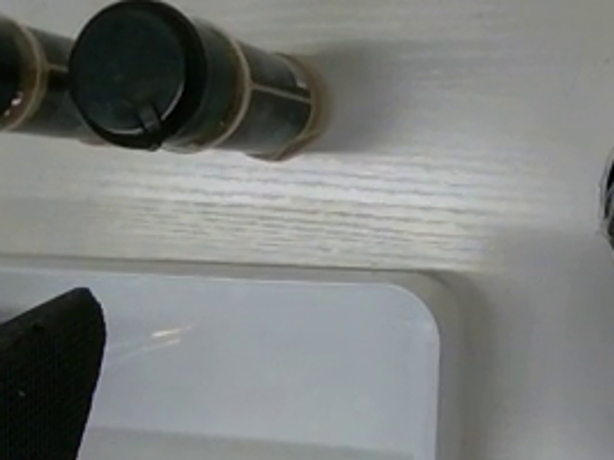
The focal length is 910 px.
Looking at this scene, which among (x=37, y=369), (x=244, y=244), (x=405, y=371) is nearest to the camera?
(x=37, y=369)

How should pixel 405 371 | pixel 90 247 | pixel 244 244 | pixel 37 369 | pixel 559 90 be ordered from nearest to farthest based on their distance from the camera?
1. pixel 37 369
2. pixel 559 90
3. pixel 405 371
4. pixel 244 244
5. pixel 90 247

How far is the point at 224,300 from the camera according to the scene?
35.3 cm

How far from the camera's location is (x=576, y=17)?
30.4 cm

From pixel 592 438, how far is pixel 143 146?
18.1 cm

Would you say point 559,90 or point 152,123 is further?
point 559,90

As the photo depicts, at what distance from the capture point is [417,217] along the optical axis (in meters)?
0.326

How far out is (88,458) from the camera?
0.377 meters

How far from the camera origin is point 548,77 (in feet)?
1.010

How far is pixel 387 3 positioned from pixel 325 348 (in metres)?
0.129

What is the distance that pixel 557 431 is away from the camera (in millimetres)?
311

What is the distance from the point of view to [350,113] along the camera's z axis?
0.334m

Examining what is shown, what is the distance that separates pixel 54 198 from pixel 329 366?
136 millimetres

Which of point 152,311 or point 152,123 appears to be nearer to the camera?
point 152,123

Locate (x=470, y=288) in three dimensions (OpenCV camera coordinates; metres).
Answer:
(0.059, 0.021, 0.321)

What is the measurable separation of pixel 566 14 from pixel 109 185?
190 millimetres

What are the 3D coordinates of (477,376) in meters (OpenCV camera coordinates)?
(0.061, 0.052, 0.321)

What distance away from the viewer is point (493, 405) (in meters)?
0.319

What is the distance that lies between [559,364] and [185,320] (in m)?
0.144

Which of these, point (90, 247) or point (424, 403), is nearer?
point (424, 403)

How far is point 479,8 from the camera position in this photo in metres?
0.316

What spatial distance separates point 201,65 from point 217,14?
0.115m

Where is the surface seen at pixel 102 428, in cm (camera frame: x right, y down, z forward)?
(-8.1, 7.9, 37.3)
